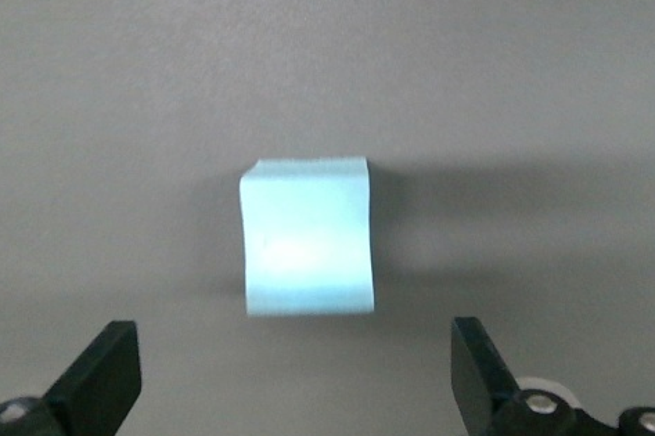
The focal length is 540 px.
Question: Measured only along the gripper's pointing direction, how far away from the fingertips is the blue block? Give it in cm.
Answer: 7.4

